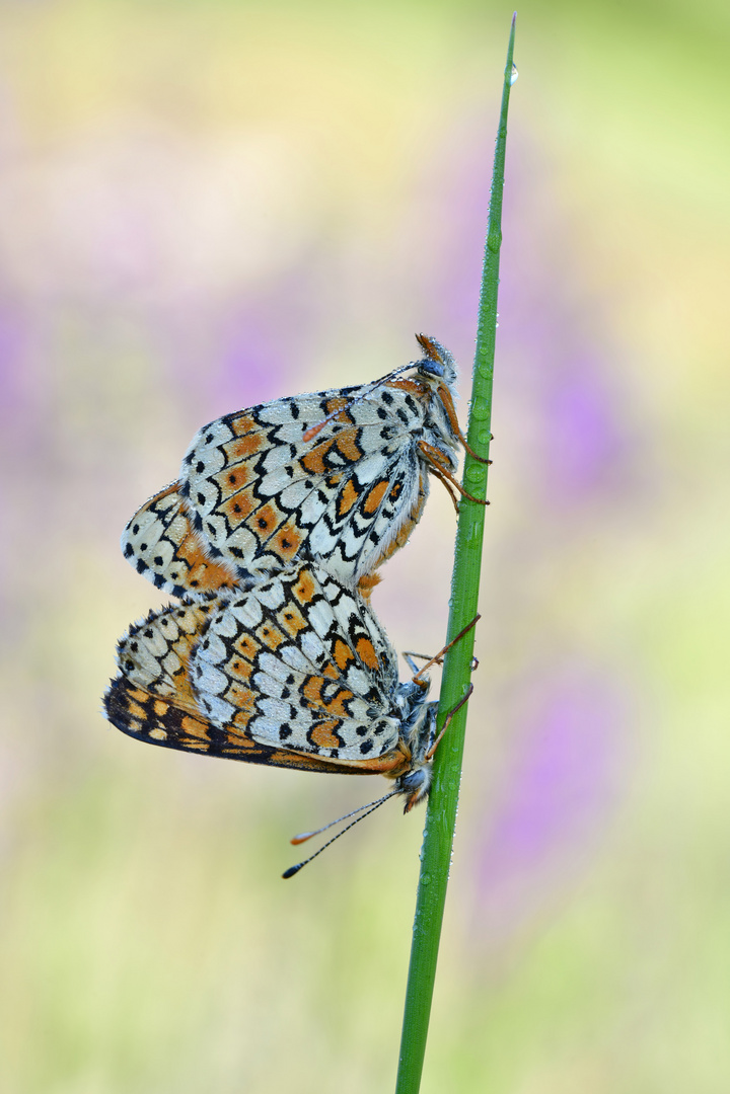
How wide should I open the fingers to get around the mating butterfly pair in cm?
2.4 centimetres
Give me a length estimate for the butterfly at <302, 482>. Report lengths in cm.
2.5 centimetres
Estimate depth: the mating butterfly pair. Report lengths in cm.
7.6 centimetres
